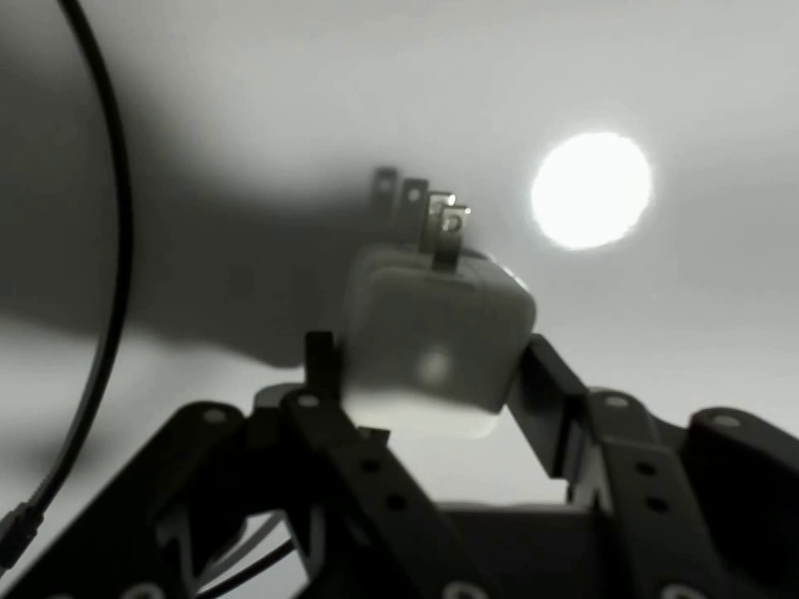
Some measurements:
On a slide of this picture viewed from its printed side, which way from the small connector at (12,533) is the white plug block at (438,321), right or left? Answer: right
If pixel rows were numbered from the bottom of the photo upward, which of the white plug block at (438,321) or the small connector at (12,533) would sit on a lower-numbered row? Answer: the small connector
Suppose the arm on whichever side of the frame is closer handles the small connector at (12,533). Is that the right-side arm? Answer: no
